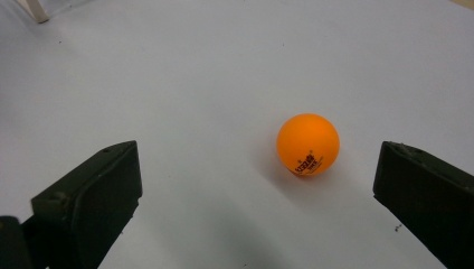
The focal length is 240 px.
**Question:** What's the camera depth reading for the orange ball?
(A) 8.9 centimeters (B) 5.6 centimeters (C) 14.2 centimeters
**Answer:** C

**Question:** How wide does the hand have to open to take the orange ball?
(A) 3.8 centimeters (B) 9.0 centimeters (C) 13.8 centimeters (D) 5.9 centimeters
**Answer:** A

